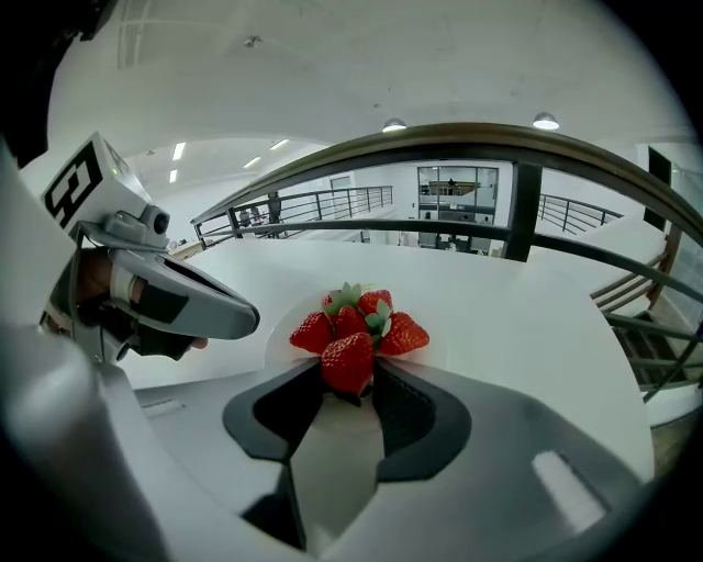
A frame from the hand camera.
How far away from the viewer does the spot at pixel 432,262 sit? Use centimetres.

25.7 cm.

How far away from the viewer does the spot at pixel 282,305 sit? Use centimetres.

21.4 cm.

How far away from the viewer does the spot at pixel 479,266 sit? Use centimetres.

22.5 cm.

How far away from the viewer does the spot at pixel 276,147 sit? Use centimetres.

439.4 cm.

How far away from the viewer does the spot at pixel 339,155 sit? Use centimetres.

39.9 cm.

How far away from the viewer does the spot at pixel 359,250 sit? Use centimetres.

34.3 cm.

